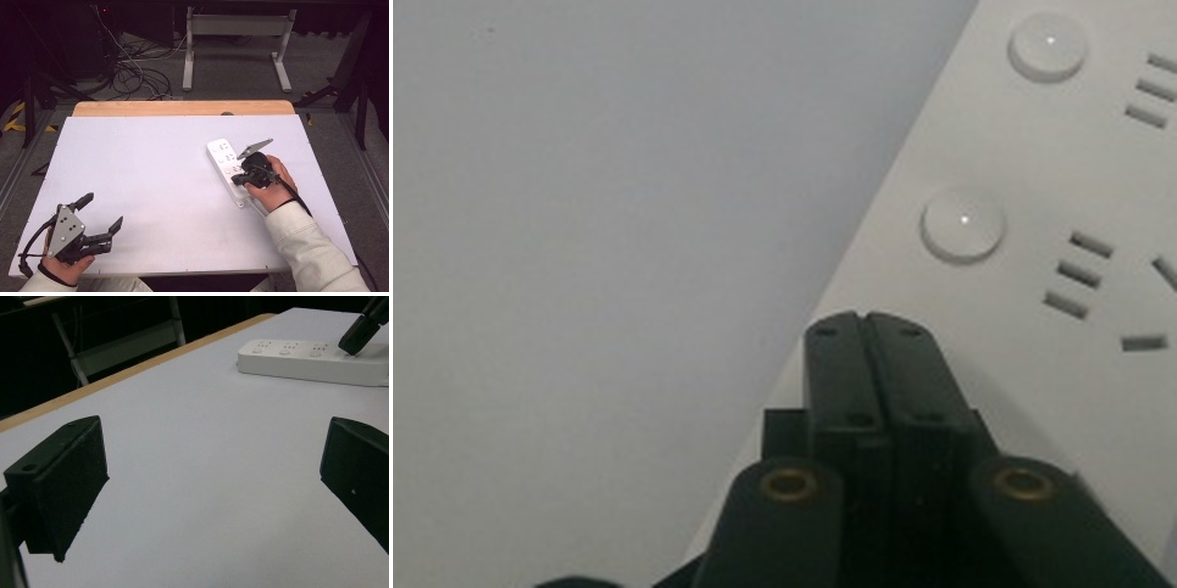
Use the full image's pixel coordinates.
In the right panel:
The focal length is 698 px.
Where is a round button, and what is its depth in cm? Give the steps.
Position in the image: (967, 228)
Edges: (923, 227), (1002, 227)
Apparent span = 1002 - 923 = 79 px
True span ≈ 1.4 cm
Distance from the camera = focal length × true span / apparent span = 698 × 1.4 / 79 = 12.4 cm
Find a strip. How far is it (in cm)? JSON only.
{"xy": [1108, 184], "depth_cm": 12.5}
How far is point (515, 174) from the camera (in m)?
0.168
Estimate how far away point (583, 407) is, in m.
0.150
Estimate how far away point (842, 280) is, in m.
0.123
